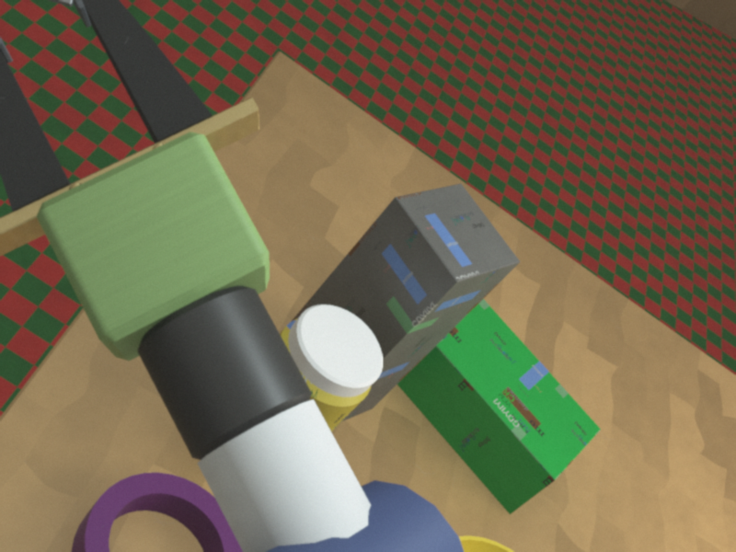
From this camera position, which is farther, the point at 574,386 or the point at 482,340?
the point at 574,386

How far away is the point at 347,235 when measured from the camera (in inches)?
38.64

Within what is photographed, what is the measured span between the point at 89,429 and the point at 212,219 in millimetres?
362

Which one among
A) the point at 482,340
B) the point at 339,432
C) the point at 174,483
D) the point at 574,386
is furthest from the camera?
the point at 574,386

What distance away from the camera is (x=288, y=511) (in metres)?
0.375

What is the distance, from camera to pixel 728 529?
3.341ft

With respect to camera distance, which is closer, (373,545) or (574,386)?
(373,545)

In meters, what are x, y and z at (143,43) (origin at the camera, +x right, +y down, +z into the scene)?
(-0.089, -0.091, 0.423)

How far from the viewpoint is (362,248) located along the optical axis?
2.416ft

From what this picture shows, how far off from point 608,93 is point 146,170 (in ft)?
9.452

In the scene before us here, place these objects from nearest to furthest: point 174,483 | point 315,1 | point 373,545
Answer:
point 373,545, point 174,483, point 315,1

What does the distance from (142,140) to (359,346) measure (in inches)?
52.07

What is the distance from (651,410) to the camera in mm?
1071

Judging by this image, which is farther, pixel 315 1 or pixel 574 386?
pixel 315 1

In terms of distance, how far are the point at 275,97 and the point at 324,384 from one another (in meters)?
0.462

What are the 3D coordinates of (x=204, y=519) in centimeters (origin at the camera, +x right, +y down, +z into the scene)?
(-10.5, 15.7, 69.1)

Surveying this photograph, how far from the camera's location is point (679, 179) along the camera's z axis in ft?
9.916

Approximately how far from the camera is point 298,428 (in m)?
0.385

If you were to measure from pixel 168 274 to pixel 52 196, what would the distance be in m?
0.058

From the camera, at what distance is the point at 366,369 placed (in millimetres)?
682

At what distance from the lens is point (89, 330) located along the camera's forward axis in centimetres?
76.0

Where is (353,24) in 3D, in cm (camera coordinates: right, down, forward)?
(-3.4, -60.4, 257.8)

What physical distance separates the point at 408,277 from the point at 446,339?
0.548ft
